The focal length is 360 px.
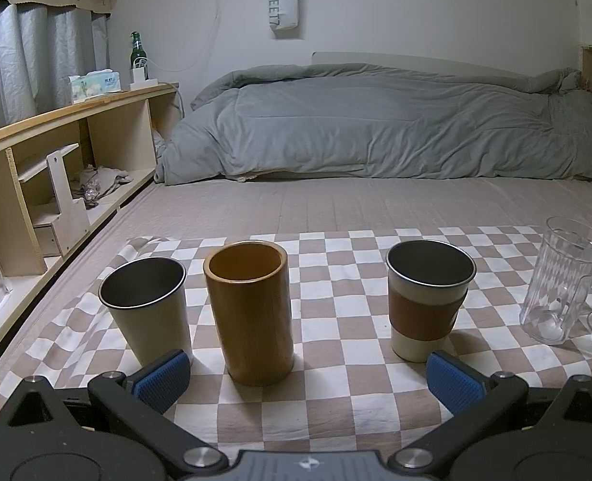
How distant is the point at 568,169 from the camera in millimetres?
1051

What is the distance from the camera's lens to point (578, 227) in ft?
1.040

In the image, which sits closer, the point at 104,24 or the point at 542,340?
the point at 542,340

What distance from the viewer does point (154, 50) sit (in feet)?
4.185

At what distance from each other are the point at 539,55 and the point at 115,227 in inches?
72.75

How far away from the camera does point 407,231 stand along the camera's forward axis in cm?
58.1

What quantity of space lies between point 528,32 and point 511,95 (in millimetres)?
428

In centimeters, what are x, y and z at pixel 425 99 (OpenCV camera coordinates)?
(46.6, -52.7, 118.8)

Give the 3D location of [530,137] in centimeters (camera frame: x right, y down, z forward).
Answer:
(86.3, -40.3, 108.8)

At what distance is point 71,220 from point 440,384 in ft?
2.476

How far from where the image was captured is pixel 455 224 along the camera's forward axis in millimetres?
788

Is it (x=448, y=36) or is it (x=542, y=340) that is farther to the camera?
(x=448, y=36)

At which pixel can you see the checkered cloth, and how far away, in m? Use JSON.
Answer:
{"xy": [338, 404], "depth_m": 0.290}

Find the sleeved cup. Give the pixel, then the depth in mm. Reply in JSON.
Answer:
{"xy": [428, 305], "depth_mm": 285}

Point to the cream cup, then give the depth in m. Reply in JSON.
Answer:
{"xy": [147, 309], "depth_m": 0.270}

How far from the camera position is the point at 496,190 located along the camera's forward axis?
3.241 ft

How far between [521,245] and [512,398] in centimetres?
55.1

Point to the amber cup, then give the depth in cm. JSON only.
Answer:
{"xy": [249, 313], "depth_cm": 27.5}

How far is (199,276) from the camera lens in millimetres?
488

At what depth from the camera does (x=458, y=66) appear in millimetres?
1289
